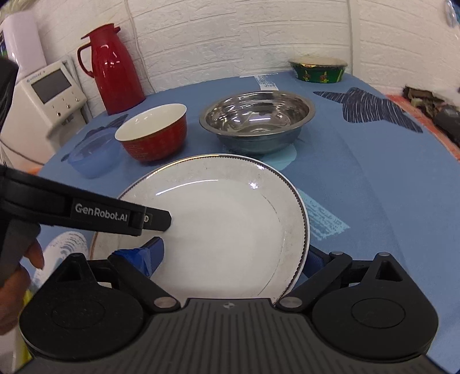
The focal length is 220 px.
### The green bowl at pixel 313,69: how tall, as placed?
I'd say 51 mm.

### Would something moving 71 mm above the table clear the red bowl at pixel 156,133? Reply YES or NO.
YES

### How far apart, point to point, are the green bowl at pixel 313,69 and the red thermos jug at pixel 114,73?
About 551 mm apart.

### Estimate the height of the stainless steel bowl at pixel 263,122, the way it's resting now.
It stands 46 mm high.

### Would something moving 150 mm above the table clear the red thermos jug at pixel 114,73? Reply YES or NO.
NO

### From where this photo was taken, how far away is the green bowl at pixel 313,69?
Estimated at 433 mm.

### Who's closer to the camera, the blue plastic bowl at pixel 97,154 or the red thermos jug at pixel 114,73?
The blue plastic bowl, by the look of it.

